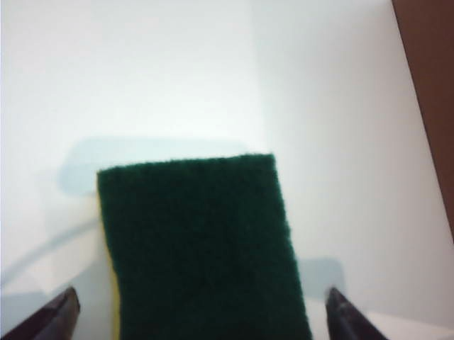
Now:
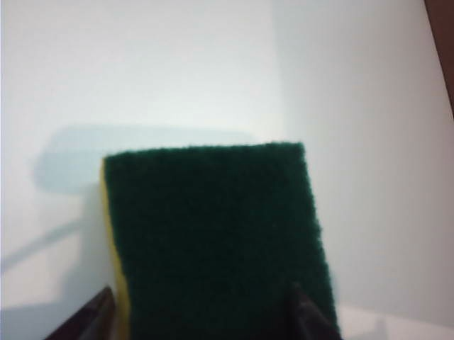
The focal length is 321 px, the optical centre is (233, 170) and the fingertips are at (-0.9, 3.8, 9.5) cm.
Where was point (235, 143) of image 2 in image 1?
[212, 155]
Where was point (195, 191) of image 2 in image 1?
[179, 198]
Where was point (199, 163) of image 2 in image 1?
[181, 174]
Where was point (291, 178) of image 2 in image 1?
[263, 185]
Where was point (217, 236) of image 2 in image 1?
[197, 236]
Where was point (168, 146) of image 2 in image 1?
[152, 160]
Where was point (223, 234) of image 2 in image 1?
[202, 234]
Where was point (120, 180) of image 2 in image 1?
[111, 191]
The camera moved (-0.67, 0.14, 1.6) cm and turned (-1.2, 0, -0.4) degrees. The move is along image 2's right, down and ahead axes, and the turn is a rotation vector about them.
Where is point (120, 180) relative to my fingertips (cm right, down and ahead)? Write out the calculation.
Match in image 1: (111, 191)
Lens distortion: small
Corrected for the turn = (111, 191) rotated by (1.2, 0, 0.4) degrees = (111, 183)
Disparity in x = 111 - 120 = -9 px, too small to triangulate
Depth by eye ≈ 9.0 cm
Right of the camera = (x - centre x) × depth / focal length = (120 - 233) × 9.0 / 321 = -3.2 cm
Down from the camera = (y - centre y) × depth / focal length = (180 - 170) × 9.0 / 321 = 0.3 cm
Offset = (right, down, depth) - fingertips = (-3.2, 0.3, 9.0) - (-0.9, 3.8, 9.5) = (-2.3, -3.5, -0.5) cm
Between the fingers? no
